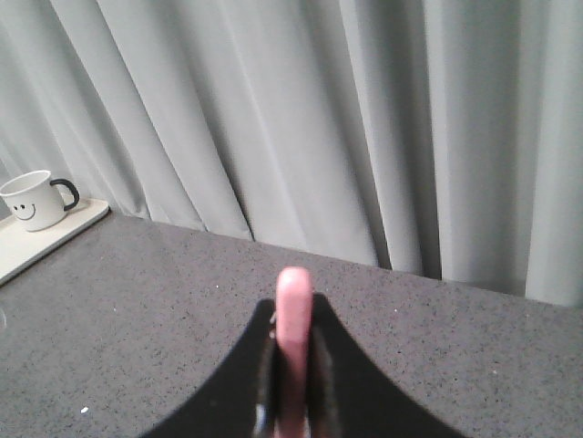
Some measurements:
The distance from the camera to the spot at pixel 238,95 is 52.6 centimetres.
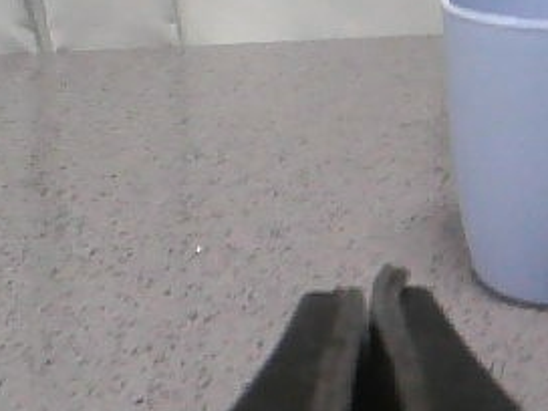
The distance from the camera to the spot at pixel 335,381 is 9.5 centimetres.
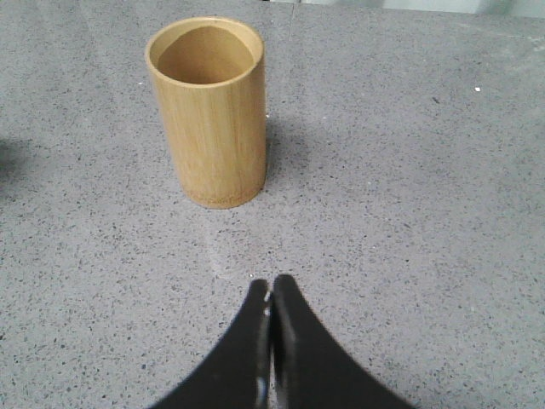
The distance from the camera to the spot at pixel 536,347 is 29.1 centimetres.
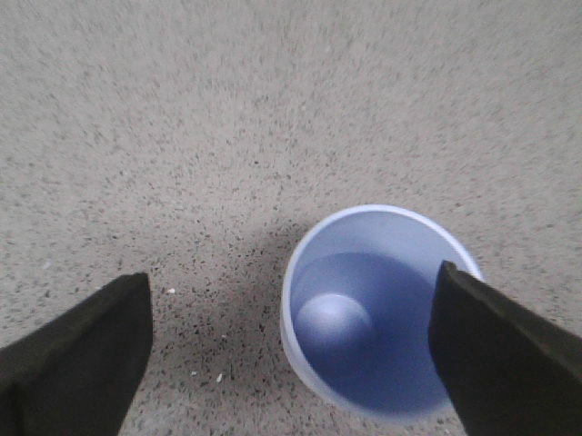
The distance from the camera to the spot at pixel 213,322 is 25.7 centimetres.
